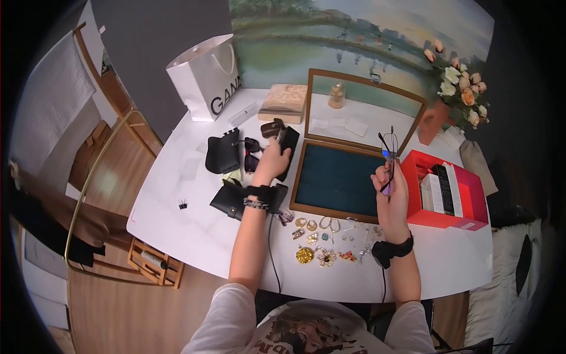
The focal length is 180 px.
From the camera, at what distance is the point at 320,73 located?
405mm

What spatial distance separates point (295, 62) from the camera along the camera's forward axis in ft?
2.22

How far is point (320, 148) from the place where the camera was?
0.59 meters

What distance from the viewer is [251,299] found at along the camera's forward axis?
1.042 feet

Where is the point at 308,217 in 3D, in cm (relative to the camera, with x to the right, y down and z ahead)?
(6.5, 9.0, 50.3)

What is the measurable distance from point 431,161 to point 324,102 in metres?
0.53

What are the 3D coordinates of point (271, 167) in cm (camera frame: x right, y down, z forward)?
(-2.9, -3.9, 39.4)

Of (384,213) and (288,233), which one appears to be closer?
(384,213)

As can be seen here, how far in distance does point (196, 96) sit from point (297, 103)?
41.9 cm

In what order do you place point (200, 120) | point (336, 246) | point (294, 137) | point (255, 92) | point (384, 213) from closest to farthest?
point (384, 213) → point (336, 246) → point (294, 137) → point (200, 120) → point (255, 92)

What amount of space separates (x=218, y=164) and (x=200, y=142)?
175 millimetres

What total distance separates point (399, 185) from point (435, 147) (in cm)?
61.2

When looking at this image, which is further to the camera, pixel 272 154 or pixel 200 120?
pixel 200 120

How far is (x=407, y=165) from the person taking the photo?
0.51m

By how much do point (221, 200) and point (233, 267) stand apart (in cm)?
21.2

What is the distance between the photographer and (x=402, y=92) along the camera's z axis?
1.191ft

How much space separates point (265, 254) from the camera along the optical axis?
403 mm

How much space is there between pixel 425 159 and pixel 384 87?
0.990ft

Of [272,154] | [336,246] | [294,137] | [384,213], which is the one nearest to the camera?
[384,213]

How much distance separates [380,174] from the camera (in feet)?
1.01

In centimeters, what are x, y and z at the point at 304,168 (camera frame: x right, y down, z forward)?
(6.0, -5.3, 54.5)

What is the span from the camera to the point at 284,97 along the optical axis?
71.7 cm
